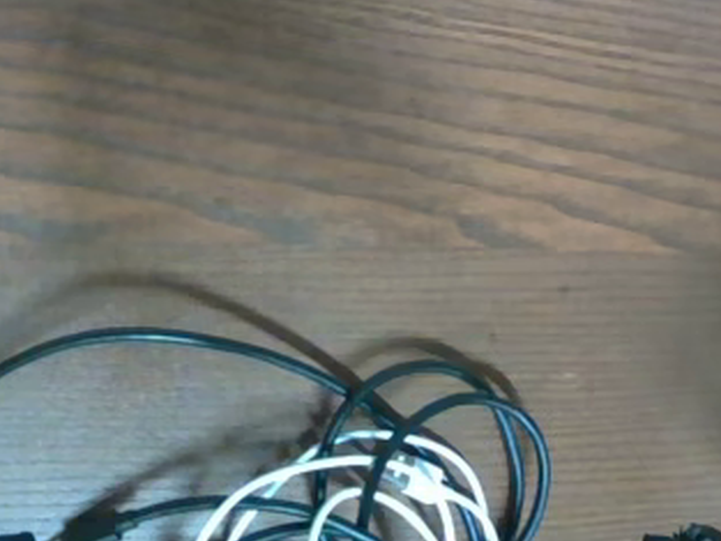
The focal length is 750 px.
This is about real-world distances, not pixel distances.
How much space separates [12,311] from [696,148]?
0.962 feet

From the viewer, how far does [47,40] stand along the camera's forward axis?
26.2 centimetres

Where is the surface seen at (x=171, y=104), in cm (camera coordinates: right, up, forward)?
(-6.9, 6.0, 27.3)

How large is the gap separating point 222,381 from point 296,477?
0.05 m

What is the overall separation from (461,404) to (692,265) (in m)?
0.14

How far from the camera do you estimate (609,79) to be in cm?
33.1

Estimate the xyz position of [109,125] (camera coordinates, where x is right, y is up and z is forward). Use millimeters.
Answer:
(-89, 51, 266)

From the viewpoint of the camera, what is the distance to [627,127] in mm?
332

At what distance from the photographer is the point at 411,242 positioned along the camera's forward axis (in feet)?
0.97

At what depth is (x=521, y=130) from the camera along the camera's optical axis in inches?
12.45

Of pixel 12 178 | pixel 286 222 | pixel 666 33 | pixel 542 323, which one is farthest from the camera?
pixel 666 33

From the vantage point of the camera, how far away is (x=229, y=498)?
0.799 feet

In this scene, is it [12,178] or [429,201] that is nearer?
[12,178]

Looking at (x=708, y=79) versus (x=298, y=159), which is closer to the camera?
(x=298, y=159)

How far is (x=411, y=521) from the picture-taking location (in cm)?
27.2

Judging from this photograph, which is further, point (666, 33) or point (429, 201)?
point (666, 33)

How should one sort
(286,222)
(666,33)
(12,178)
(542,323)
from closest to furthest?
(12,178) < (286,222) < (542,323) < (666,33)

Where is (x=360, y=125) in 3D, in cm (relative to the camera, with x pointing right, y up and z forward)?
(0.0, 5.6, 29.5)

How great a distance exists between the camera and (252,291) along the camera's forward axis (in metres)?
0.28

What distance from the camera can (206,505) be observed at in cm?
24.5

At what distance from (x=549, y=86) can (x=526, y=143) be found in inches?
1.10

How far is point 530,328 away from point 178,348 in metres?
0.14

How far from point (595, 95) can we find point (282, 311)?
0.17 m
